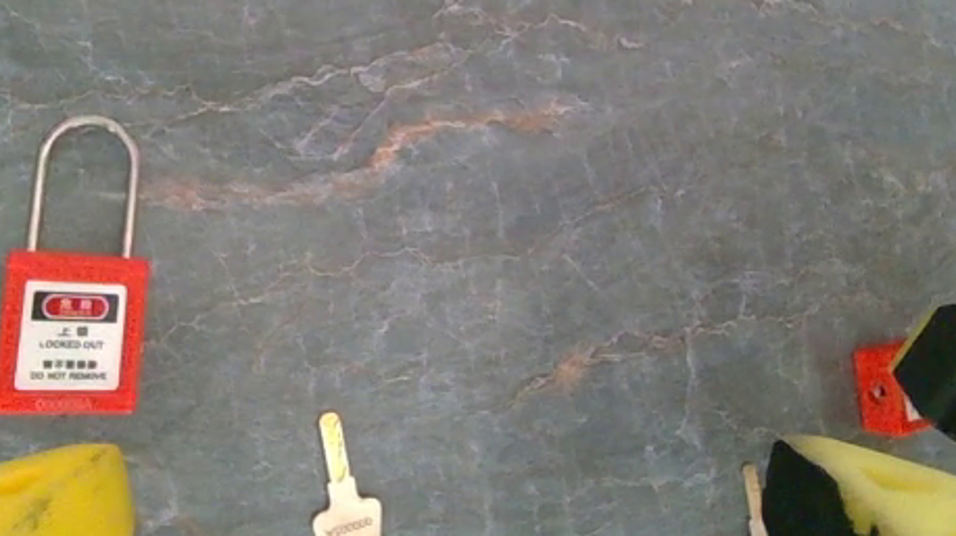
1. If a loop walks image rows from top to bottom, which of the key located at (349,522) or the red padlock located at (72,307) does it hit first?
the red padlock
2. Between the red padlock and the key located at (349,522), which has the smaller pixel column number, counting from the image's left edge: the key located at (349,522) or the red padlock?
the red padlock
3. Which way, left or right, would the key located at (349,522) travel in the picture if someone kicked it straight at the red padlock?
left
